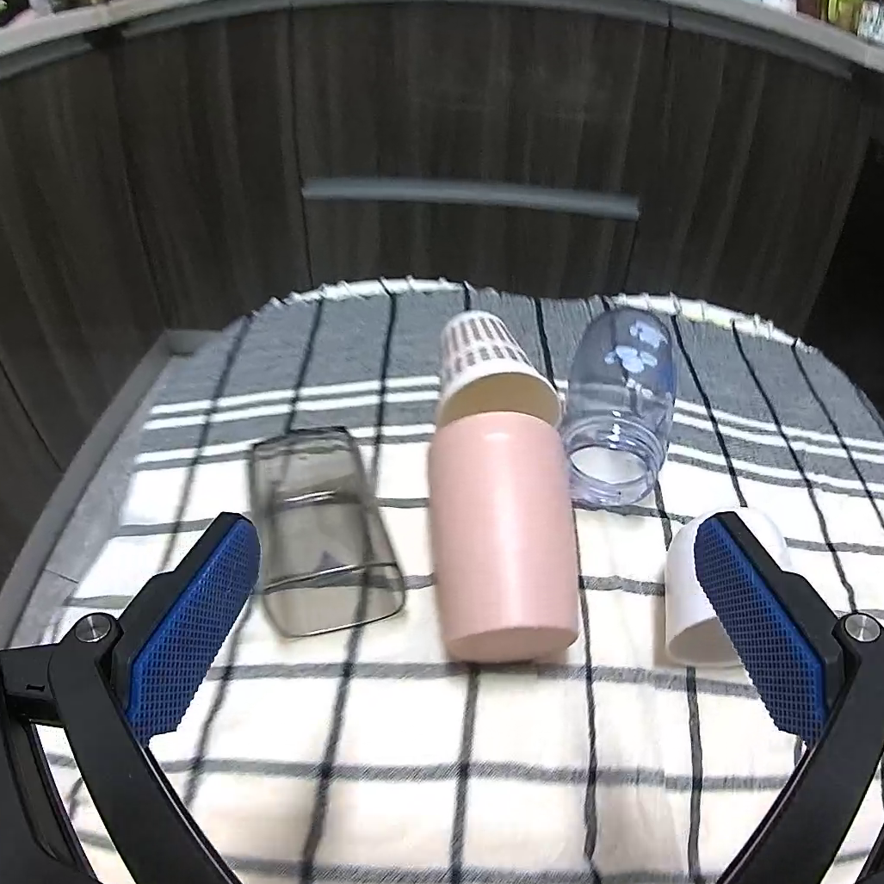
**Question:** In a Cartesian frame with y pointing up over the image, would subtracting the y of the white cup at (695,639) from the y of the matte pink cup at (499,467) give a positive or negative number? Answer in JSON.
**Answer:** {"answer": "positive"}

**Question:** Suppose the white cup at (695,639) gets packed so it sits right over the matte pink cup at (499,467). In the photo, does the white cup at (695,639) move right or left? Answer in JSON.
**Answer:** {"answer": "left"}

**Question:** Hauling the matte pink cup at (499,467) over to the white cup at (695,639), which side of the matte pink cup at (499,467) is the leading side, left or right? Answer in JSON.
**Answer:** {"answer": "right"}

